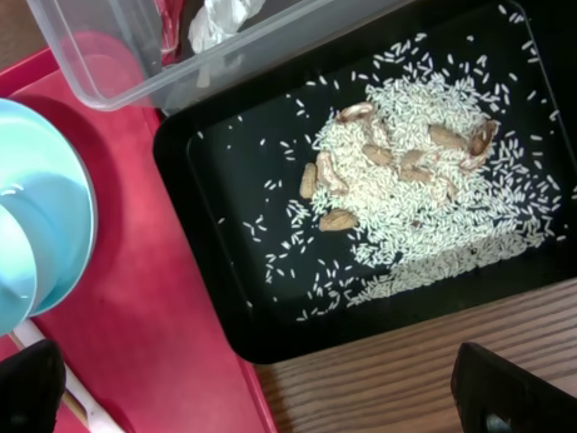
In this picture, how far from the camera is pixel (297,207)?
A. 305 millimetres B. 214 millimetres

A. 305 millimetres

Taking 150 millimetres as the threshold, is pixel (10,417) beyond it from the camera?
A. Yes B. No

B. No

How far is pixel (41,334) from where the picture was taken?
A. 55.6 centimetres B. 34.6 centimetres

B. 34.6 centimetres

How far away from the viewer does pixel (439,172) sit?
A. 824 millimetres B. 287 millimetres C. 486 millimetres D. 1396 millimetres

B. 287 millimetres

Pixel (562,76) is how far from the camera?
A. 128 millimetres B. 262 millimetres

B. 262 millimetres

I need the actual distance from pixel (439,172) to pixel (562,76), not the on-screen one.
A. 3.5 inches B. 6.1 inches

A. 3.5 inches

